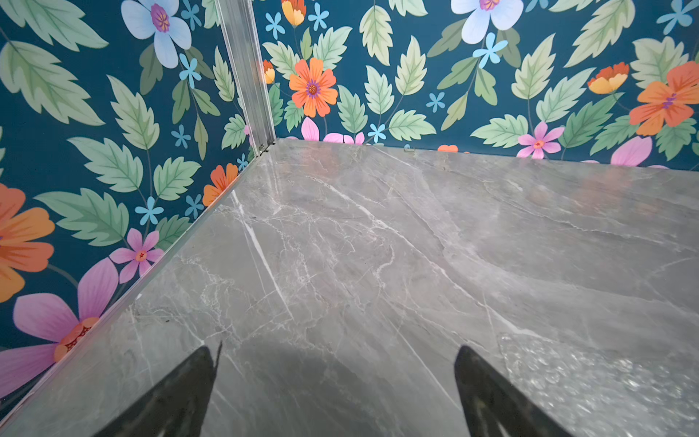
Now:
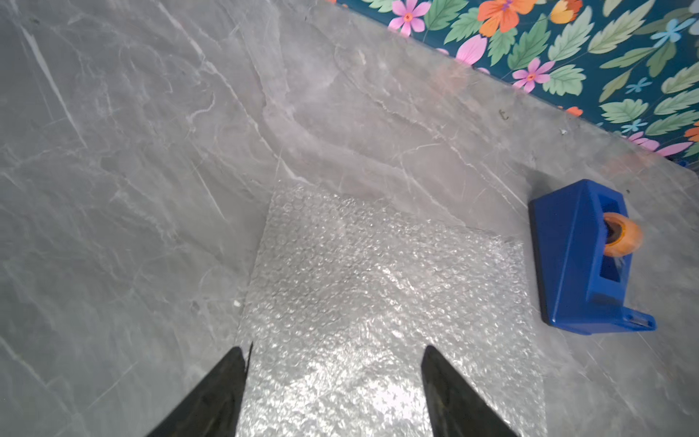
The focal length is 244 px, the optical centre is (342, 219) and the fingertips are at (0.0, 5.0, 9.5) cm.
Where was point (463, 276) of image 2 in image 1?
out of view
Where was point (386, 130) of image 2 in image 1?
[598, 252]
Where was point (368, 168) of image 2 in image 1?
[612, 306]
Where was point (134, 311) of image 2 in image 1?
out of view
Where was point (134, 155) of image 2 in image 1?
[335, 321]
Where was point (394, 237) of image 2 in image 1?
out of view
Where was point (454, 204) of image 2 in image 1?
out of view
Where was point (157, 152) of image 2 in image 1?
[356, 315]
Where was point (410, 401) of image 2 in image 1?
out of view
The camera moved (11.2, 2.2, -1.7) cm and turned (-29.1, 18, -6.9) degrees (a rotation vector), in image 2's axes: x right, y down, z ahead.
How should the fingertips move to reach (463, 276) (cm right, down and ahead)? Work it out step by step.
Match in image 1: out of view, so can't triangulate
Depth: about 26.5 cm
Right of the camera: about 13.2 cm
Down from the camera: about 5.9 cm
Offset = (right, down, depth) - fingertips = (13.2, 5.9, 26.5) - (0.0, 5.0, 9.5) = (13.2, 0.9, 17.0) cm
If I closed now, would that point be between the fingertips? no
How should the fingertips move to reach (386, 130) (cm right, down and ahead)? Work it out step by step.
Match in image 1: (598, 252)
Lens distortion: small
With the camera's turn undone = (598, 252) rotated by (29.1, -18, 6.9) degrees = (481, 151)
Parallax in x = 481 - 386 = 95 px
Pixels from centre = 481 - 342 = 139 px
Depth = (focal length * move right - pixels from centre * move ahead) / parallax = (244 * 11.2 - 139 * (-1.7)) / 95 = (2732.8 - (-236.3)) / 95 = 2969.1 / 95 = 31.3 cm
Right of the camera: about 5.7 cm
Down from the camera: about -10.6 cm
Offset = (right, down, depth) - fingertips = (5.7, -10.6, 31.3) - (0.0, 5.0, 9.5) = (5.7, -15.6, 21.8) cm
If I closed now, would that point be between the fingertips? no
